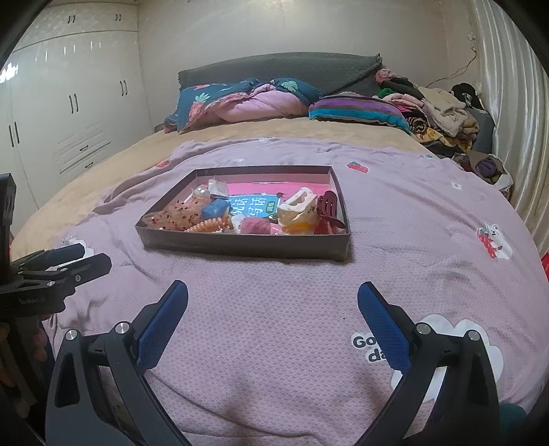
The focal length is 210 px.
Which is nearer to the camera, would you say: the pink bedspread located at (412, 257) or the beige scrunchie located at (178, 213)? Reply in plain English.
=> Comparing how far the pink bedspread located at (412, 257) and the beige scrunchie located at (178, 213) are from the camera, the nearer is the pink bedspread.
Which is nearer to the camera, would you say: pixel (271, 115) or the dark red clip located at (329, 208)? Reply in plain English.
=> Comparing how far pixel (271, 115) and the dark red clip located at (329, 208) are from the camera, the nearer is the dark red clip located at (329, 208).
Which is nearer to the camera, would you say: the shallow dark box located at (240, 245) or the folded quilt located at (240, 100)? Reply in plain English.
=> Comparing how far the shallow dark box located at (240, 245) and the folded quilt located at (240, 100) are from the camera, the nearer is the shallow dark box.
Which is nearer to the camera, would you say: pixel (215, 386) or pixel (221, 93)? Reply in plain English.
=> Comparing how far pixel (215, 386) and pixel (221, 93) are from the camera, the nearer is pixel (215, 386).
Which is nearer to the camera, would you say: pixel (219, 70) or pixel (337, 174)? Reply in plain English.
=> Comparing how far pixel (219, 70) and pixel (337, 174) are from the camera, the nearer is pixel (337, 174).
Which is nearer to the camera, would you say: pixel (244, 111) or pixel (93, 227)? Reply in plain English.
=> Comparing how far pixel (244, 111) and pixel (93, 227) are from the camera, the nearer is pixel (93, 227).
